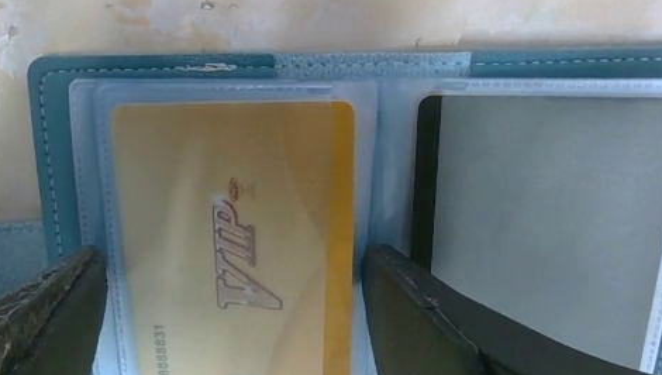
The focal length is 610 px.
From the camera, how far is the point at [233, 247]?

About 5.7 inches

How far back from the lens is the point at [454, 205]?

About 5.8 inches

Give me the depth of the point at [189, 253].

About 5.7 inches

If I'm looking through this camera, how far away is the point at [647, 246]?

About 6.1 inches

